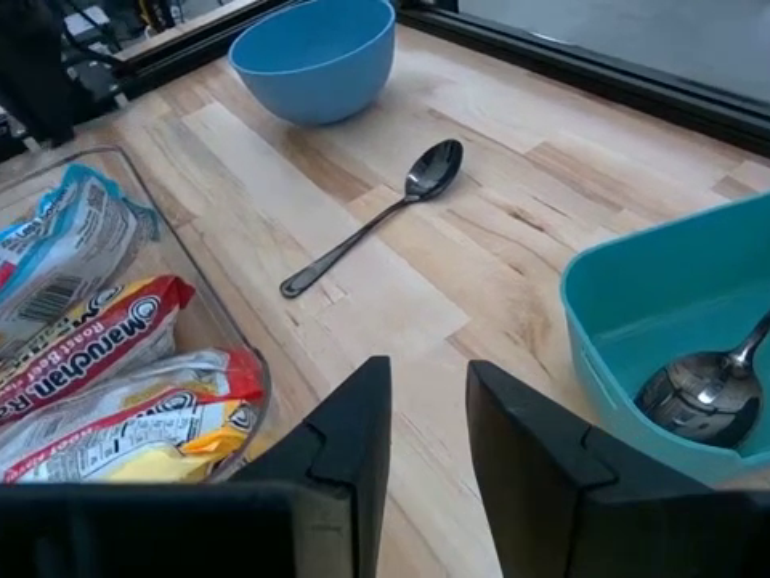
1. Looking at the gripper, is the teal tray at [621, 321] off to its left or its right?
Pretty sure it's right.
2. Robot, how far forward along the gripper's pointing direction is the teal tray from your fingertips? Measure in centimetres.
15.3 centimetres along the approach axis.
